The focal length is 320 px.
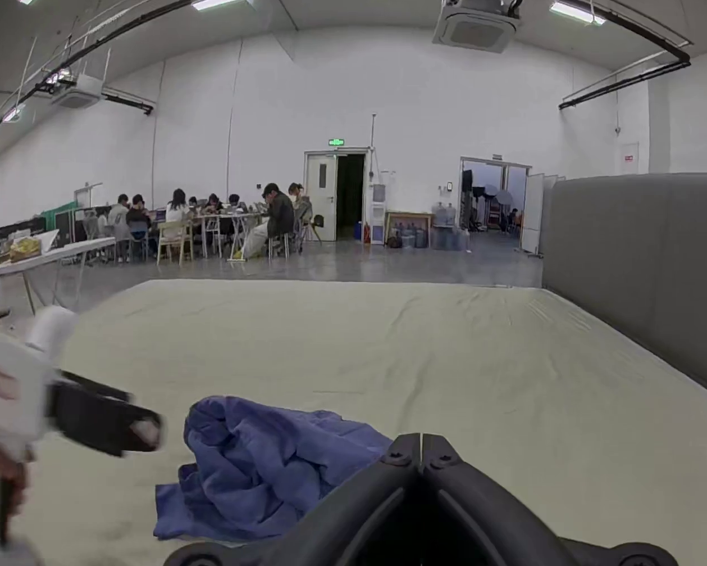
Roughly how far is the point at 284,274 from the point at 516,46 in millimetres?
7681

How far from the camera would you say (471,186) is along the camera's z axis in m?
7.400

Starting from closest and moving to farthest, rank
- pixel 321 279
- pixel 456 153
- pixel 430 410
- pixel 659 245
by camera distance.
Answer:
1. pixel 430 410
2. pixel 659 245
3. pixel 321 279
4. pixel 456 153

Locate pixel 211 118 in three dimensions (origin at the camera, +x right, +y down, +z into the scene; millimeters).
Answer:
(-3806, -4179, 7168)

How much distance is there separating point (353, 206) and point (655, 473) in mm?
7766

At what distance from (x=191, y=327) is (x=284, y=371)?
41.1cm

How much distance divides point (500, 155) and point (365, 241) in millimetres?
3813

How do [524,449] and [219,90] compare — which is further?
[219,90]

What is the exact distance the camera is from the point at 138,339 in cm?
77.7

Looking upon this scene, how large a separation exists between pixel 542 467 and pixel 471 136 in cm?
772.0

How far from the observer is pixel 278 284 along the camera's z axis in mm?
1342

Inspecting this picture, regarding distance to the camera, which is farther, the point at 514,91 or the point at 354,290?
the point at 514,91

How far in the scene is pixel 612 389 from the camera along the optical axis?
0.463m

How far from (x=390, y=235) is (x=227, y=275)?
3.716 metres

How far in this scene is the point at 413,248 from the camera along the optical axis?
6.662 m

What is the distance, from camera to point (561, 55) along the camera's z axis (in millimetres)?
5675

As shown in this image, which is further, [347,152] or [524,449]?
[347,152]

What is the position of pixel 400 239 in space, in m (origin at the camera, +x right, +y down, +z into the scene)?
(0.981, -0.922, 6.686)

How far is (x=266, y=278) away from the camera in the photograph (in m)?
4.093

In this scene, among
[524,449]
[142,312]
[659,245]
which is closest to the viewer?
[524,449]

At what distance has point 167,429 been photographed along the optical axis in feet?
1.421

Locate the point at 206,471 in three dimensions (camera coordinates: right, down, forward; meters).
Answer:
(-0.159, 0.184, 0.271)

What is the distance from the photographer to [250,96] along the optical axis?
6.971m
